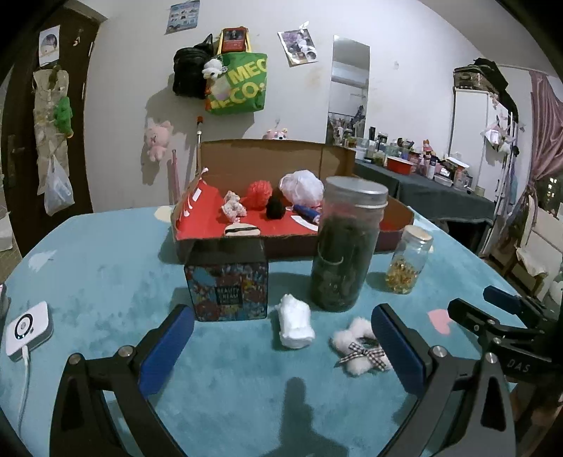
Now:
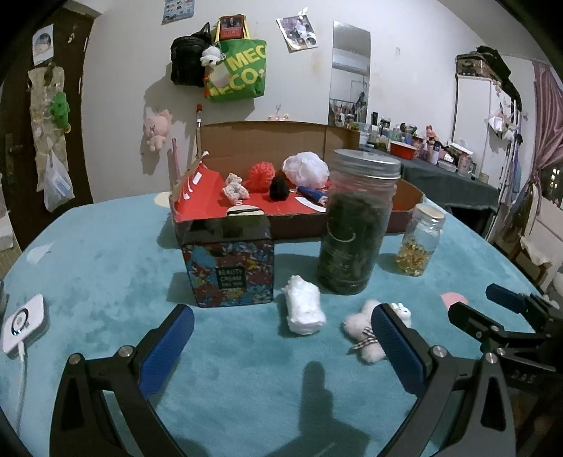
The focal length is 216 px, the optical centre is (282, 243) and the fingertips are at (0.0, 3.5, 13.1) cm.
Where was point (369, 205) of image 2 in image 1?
[358, 230]
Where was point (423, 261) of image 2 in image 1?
[411, 279]
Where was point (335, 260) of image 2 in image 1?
[325, 280]
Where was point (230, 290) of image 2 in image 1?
[227, 306]
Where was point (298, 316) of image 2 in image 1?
[290, 332]
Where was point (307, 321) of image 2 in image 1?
[297, 336]
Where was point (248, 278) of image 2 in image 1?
[244, 296]
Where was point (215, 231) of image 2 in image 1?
[215, 253]
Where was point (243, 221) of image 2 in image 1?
[240, 242]
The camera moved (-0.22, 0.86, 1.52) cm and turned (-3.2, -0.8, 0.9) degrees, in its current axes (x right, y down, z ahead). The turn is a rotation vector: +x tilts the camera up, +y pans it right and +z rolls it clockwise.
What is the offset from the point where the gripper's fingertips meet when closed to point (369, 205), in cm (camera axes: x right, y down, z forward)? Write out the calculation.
In image 1: (358, 230)
Lens distortion: too large to triangulate
Depth ≈ 15.0 cm
Right of the camera ≈ 6.6 cm
Down from the camera ≈ -2.9 cm
Offset = (right, down, depth) - fingertips = (6.6, -2.9, 15.0) - (0.0, 3.5, 13.1) = (6.6, -6.4, 1.9) cm
Between the fingers? no
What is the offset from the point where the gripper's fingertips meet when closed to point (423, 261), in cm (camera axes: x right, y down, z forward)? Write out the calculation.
In image 1: (411, 279)
Lens distortion: too large to triangulate
Depth ≈ 21.0 cm
Right of the camera ≈ 16.2 cm
Down from the camera ≈ 2.0 cm
Offset = (right, down, depth) - fingertips = (16.2, 2.0, 21.0) - (0.0, 3.5, 13.1) = (16.2, -1.5, 7.9) cm
Between the fingers? no
